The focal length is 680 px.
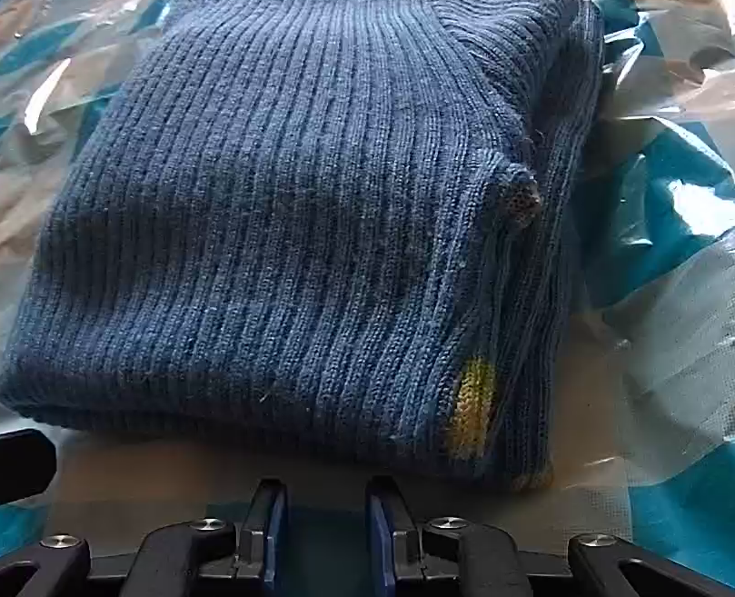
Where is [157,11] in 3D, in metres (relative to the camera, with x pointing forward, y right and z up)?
(0.374, -0.125, 0.177)

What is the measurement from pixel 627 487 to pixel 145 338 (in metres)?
0.130

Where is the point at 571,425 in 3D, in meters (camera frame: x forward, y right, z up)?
(0.169, 0.053, -0.033)

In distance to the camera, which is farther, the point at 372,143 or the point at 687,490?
the point at 372,143

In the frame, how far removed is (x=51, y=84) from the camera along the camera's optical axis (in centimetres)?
35.2

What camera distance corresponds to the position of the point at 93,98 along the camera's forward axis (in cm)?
32.8

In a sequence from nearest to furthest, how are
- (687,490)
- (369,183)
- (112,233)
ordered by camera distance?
1. (687,490)
2. (369,183)
3. (112,233)

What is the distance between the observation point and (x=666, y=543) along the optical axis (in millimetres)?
143

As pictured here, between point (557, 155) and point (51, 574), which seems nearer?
point (51, 574)

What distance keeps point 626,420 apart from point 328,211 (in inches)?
3.72

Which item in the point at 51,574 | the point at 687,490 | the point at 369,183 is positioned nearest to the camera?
the point at 51,574

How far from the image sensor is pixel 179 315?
0.172 m

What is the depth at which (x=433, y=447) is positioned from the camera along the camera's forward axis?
14.5 centimetres

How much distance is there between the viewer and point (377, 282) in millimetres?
160

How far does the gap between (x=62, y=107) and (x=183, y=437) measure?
232 millimetres

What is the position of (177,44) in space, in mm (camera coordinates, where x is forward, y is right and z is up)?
(236, -70, 96)

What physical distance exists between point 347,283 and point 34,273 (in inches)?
4.47

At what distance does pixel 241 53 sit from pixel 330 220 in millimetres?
93

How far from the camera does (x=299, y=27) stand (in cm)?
23.5

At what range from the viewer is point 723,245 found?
0.547 feet

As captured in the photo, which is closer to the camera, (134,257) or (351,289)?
(351,289)

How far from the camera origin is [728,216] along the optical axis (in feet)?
0.562
